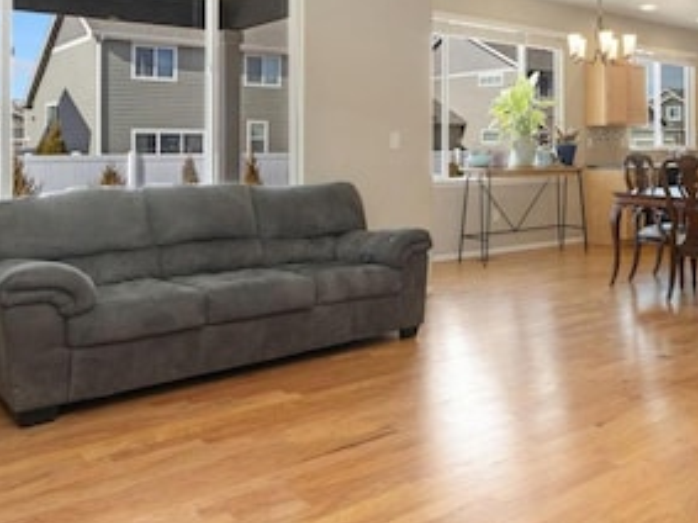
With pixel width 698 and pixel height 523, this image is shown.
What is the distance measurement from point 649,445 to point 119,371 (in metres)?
2.21

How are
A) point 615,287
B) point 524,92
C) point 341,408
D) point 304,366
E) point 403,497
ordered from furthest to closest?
point 524,92 → point 615,287 → point 304,366 → point 341,408 → point 403,497

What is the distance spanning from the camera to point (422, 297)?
14.3 feet

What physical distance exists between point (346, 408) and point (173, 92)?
96.2 inches

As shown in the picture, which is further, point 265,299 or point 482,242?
point 482,242

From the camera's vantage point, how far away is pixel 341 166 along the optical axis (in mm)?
5260

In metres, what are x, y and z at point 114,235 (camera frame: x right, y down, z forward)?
(-1.15, -0.15, 4.05)

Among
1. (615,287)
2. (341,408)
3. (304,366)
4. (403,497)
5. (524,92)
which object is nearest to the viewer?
(403,497)

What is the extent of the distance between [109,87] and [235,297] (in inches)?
66.8

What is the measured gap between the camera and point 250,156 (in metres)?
5.06

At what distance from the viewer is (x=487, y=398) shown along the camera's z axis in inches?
131

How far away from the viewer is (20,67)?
13.9ft

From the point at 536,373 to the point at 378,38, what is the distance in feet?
9.21

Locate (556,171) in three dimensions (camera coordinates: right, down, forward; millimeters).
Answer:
(2105, -912, 7295)

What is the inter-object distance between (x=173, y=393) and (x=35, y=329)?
0.66 meters

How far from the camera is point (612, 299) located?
5.23 m

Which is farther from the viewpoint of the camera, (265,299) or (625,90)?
(625,90)

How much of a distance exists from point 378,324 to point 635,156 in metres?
2.80

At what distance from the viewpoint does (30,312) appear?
3.26 m

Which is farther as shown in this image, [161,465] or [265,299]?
[265,299]

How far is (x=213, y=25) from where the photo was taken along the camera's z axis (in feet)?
15.5

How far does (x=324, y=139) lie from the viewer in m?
5.16

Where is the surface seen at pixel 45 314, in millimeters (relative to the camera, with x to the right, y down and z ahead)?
(-1182, 193, 3279)
